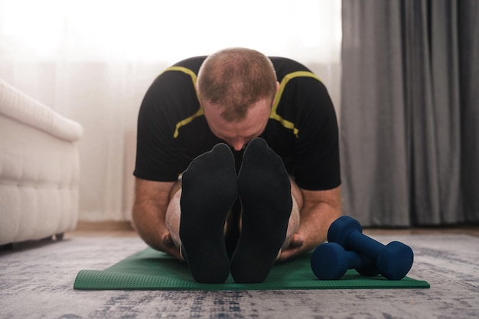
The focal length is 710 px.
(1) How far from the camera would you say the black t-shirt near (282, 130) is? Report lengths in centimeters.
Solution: 157 centimeters
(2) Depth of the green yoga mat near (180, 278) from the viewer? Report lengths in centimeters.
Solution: 126 centimeters
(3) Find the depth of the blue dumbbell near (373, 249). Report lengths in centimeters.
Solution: 128 centimeters
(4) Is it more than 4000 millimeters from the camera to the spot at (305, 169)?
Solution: No
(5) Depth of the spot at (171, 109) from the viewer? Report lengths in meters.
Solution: 1.55 meters
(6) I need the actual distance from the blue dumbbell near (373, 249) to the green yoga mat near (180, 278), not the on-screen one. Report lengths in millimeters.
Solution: 348 millimeters
